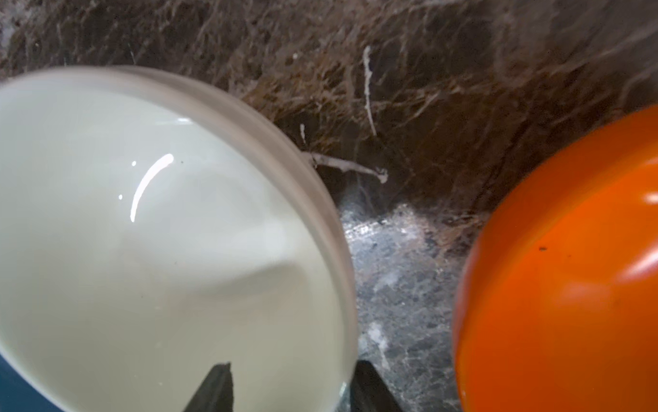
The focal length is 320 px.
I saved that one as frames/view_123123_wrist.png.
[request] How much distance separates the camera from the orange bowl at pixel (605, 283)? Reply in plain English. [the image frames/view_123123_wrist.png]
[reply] The z-distance from the camera to the orange bowl at pixel (605, 283) is 4.7 inches.
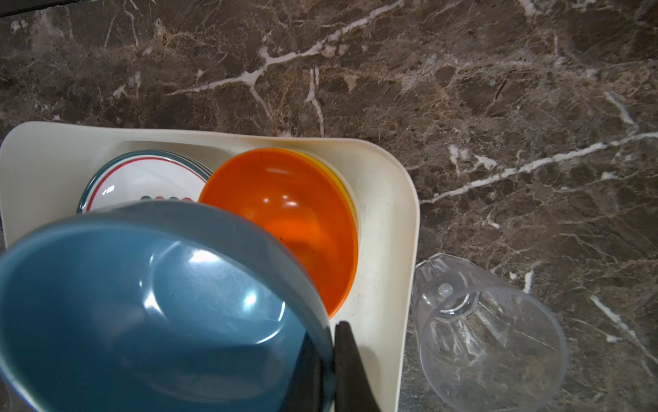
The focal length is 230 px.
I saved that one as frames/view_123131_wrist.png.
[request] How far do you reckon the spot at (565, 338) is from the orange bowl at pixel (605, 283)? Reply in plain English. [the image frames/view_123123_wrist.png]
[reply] The Euclidean distance from the spot at (565, 338) to the orange bowl at pixel (605, 283) measures 0.9 inches.
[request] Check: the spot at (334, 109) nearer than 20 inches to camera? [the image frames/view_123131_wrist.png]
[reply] Yes.
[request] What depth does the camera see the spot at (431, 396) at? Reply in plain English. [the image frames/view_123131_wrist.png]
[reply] The picture puts the spot at (431, 396) at a depth of 9.6 inches.
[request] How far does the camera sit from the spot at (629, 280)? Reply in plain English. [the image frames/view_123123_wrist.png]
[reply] Looking through the camera, the spot at (629, 280) is about 4.6 inches away.
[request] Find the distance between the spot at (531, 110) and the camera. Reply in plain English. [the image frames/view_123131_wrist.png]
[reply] The spot at (531, 110) lies at roughly 7.9 inches from the camera.
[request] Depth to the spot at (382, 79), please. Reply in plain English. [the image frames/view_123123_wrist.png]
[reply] Along the camera's viewing axis, the spot at (382, 79) is 4.3 inches out.
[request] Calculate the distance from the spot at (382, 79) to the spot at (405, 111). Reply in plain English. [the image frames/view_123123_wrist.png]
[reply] The estimated distance from the spot at (405, 111) to the spot at (382, 79) is 0.5 inches.
